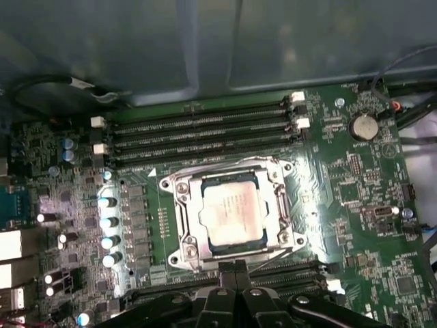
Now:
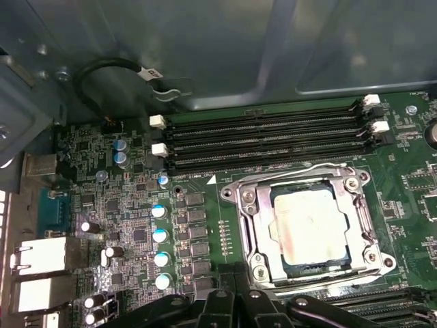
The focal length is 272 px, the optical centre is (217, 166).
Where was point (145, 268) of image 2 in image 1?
[96, 249]
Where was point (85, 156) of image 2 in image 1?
[38, 153]
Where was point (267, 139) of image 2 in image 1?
[202, 133]
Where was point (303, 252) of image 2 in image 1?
[227, 234]
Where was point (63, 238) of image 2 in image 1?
[18, 232]
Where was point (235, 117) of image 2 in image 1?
[174, 113]
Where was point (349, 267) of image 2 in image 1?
[265, 246]
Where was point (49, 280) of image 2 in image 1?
[10, 265]
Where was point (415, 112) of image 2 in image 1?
[343, 104]
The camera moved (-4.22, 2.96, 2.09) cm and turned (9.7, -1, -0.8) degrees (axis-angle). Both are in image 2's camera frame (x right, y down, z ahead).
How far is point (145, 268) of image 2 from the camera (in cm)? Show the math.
In image 1: (96, 249)
Lens distortion: small
Without the rotation = (96, 249) rotated by (-9.7, 1, 0.8) degrees = (92, 300)
Shift in x = 92 - 145 = -53 px
Pixels from centre = 92 - 217 = -125 px
Depth = (focal length * move right - pixels from centre * move ahead) / shift = (272 * (-4.22) - (-125) * 2.09) / (-53) = (-1147.84 - (-261.25)) / (-53) = -886.59 / (-53) = 16.7 cm
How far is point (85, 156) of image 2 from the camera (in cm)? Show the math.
In image 1: (38, 153)
Lens distortion: small
Without the rotation = (38, 153) rotated by (-9.7, 1, 0.8) degrees = (44, 197)
Shift in x = 44 - 85 = -41 px
Pixels from centre = 44 - 217 = -173 px
Depth = (focal length * move right - pixels from centre * move ahead) / shift = (272 * (-4.22) - (-173) * 2.09) / (-41) = (-1147.84 - (-361.57)) / (-41) = -786.27 / (-41) = 19.2 cm
